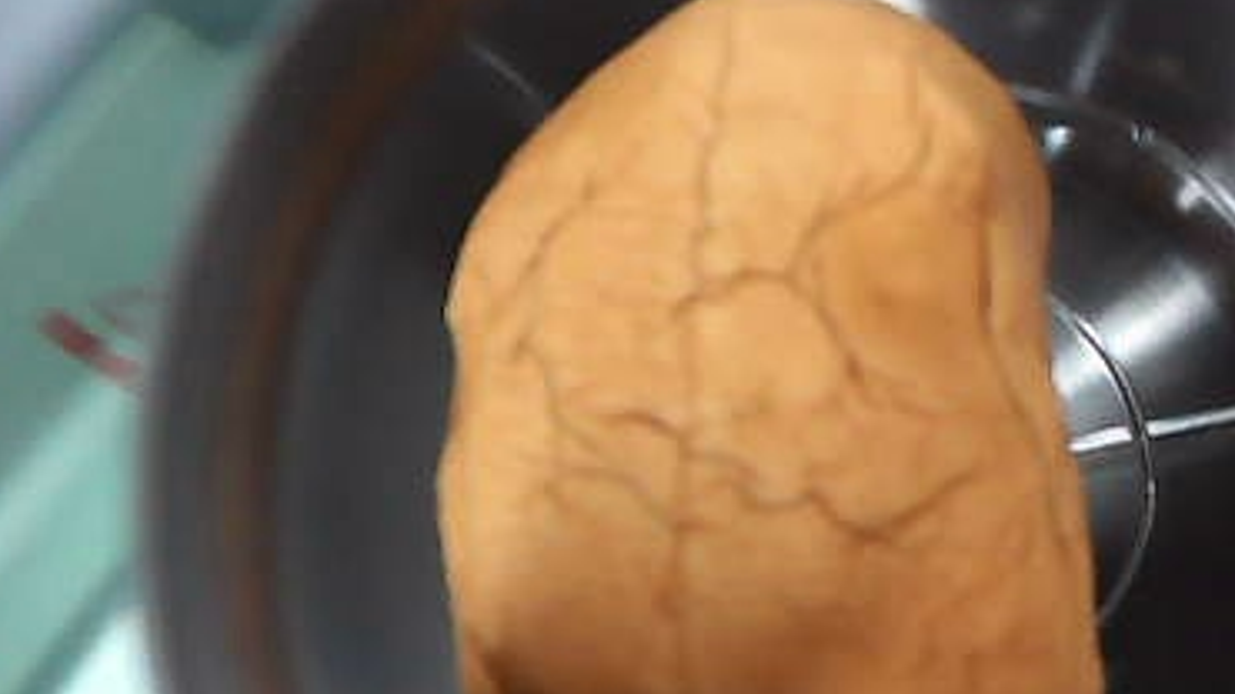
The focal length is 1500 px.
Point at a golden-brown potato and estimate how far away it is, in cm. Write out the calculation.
Location: (759, 552)
Opposite edges: (451, 598), (1090, 520)
Size in pixels = √((1090 − 451)² + (598 − 520)²) = 644 px
Physical size ≈ 4.6 cm
Depth = focal length × physical size / size in pixels = 1500 × 4.6 / 644 = 10.7 cm
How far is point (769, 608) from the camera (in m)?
0.10
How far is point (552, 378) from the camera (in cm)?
10.6
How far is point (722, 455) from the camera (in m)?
0.10
